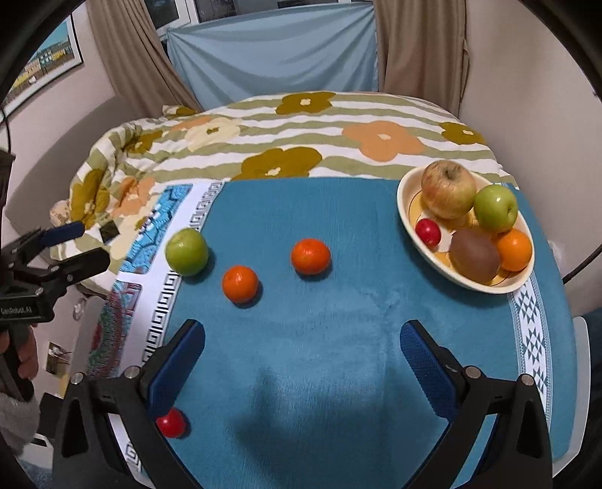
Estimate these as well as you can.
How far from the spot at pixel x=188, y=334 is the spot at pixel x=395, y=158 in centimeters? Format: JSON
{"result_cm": 72.9}
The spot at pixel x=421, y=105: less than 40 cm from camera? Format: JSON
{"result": false}
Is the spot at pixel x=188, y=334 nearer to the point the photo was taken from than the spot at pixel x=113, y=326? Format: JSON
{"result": true}
